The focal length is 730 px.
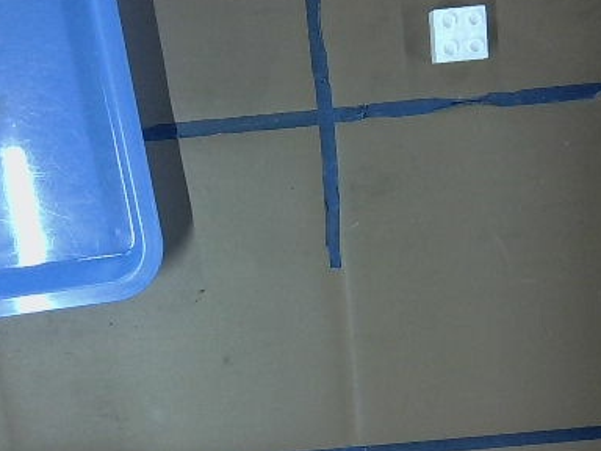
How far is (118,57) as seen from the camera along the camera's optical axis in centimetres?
43.5

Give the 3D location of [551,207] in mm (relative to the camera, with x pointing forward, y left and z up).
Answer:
(478, -167, 12)

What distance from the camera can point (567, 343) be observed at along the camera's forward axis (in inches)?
19.63

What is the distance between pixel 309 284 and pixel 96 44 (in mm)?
207

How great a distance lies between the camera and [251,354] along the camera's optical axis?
50.7 centimetres

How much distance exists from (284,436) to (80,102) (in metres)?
0.267

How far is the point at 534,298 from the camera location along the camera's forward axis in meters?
0.492

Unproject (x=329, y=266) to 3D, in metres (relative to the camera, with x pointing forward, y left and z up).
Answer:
(0.492, -0.020, -0.028)

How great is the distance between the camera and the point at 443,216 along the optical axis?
18.96 inches

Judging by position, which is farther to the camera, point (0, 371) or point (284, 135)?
point (0, 371)

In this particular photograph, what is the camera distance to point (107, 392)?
51.8 cm

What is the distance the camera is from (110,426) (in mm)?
523

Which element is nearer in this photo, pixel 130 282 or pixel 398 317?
pixel 130 282

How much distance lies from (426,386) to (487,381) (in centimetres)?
4.3

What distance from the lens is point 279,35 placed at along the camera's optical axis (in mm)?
459

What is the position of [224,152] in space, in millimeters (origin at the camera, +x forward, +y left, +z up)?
(476, 49, 48)

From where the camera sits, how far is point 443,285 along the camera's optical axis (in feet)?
1.614

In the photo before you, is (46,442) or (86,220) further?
(46,442)

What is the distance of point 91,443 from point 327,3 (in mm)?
346

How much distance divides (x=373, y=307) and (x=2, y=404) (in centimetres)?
27.0

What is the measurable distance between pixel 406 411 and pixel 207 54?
27.9 centimetres
